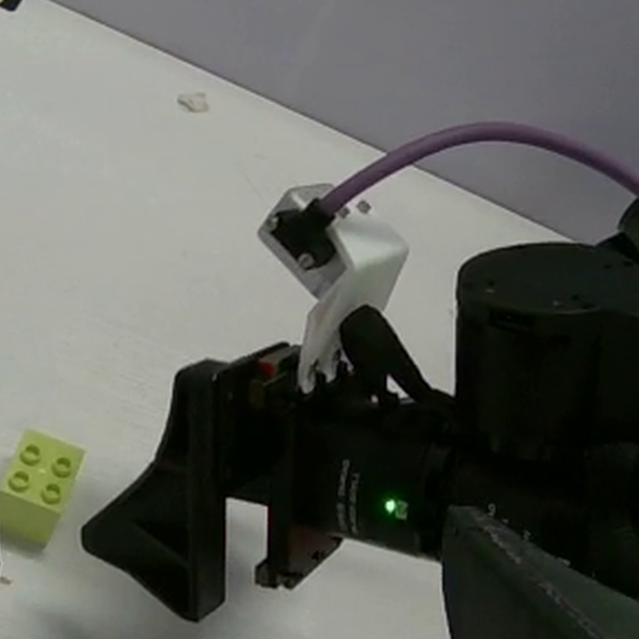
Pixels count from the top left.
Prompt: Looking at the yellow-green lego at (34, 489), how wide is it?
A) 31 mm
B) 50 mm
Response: A

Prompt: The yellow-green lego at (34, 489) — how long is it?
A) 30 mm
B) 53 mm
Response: B

